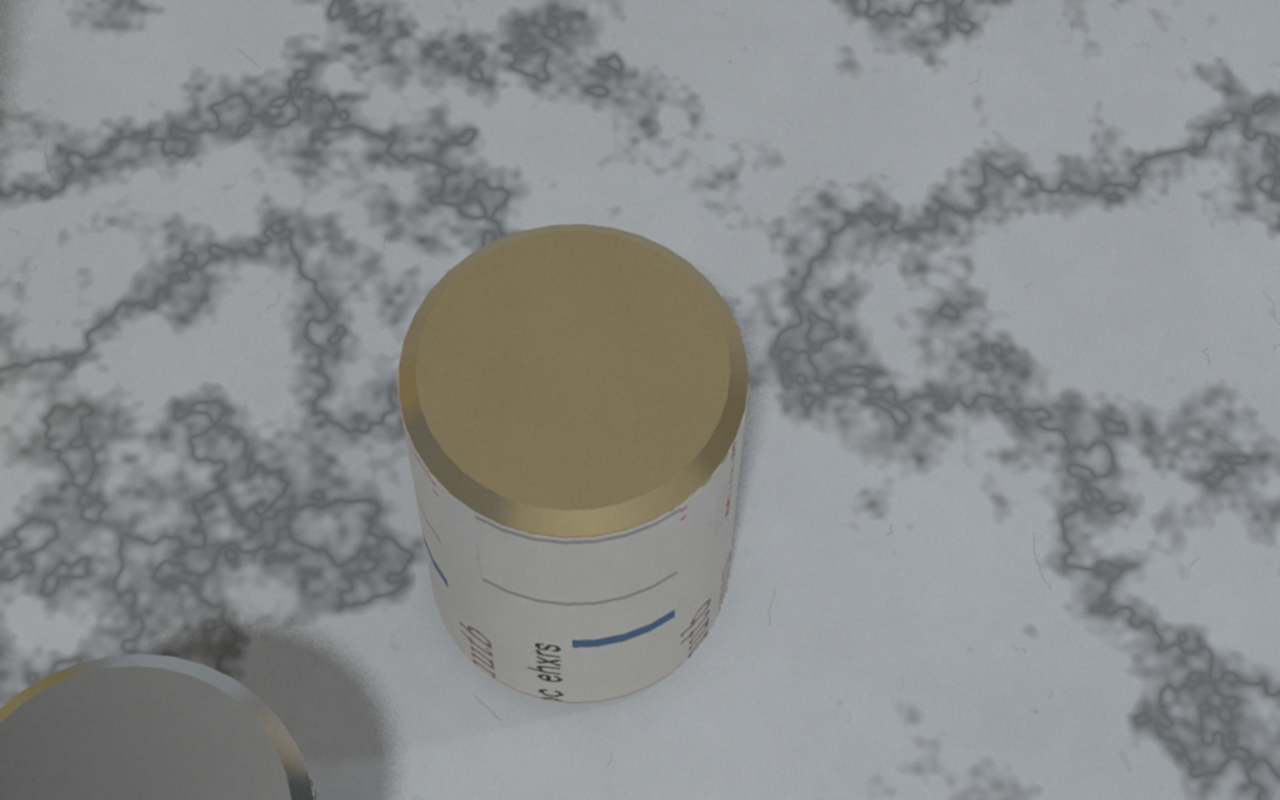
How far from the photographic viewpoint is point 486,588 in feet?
1.771

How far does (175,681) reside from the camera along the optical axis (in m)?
0.481

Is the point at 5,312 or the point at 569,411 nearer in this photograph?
the point at 569,411

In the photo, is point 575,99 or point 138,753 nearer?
point 138,753

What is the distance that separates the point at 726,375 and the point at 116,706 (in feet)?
0.463

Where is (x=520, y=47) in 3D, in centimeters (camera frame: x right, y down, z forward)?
(-3.3, -9.8, 68.1)

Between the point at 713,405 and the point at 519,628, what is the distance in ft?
0.259

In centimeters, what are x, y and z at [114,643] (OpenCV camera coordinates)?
(-12.9, 6.0, 60.1)

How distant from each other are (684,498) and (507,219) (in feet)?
0.567

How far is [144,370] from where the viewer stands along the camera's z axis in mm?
635

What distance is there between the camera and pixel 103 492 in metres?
0.619

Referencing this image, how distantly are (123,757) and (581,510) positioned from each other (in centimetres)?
10.3

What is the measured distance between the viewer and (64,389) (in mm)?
632

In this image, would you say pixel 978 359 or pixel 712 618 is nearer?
pixel 712 618

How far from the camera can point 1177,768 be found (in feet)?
1.934

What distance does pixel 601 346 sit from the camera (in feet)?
1.690

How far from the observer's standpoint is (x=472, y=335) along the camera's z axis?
0.516 meters

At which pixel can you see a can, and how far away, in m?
(575, 457), 0.503 m
